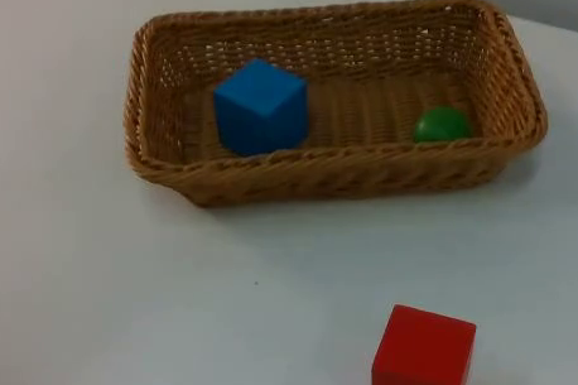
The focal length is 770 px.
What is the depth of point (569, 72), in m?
0.677
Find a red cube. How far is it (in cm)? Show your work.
Location: (419, 373)
Opposite edges: (376, 354), (466, 380)
Span in pixels = √((466 - 376)² + (380 - 354)²) = 94 px
Physical span ≈ 5.1 cm
Depth = focal length · physical span / span in pixels = 770 · 5.1 / 94 = 41.8 cm
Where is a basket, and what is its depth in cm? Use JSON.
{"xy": [377, 62], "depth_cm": 65.1}
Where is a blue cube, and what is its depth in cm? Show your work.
Location: (260, 104)
Opposite edges: (215, 109), (306, 104)
Span in pixels = √((306 - 215)² + (109 - 104)²) = 91 px
Physical span ≈ 6.7 cm
Depth = focal length · physical span / span in pixels = 770 · 6.7 / 91 = 56.7 cm
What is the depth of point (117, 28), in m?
0.746
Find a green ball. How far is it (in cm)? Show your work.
Location: (439, 123)
Opposite edges: (416, 125), (467, 122)
Span in pixels = √((467 - 416)² + (125 - 122)²) = 51 px
Physical span ≈ 3.8 cm
Depth = focal length · physical span / span in pixels = 770 · 3.8 / 51 = 57.4 cm
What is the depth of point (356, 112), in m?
0.628
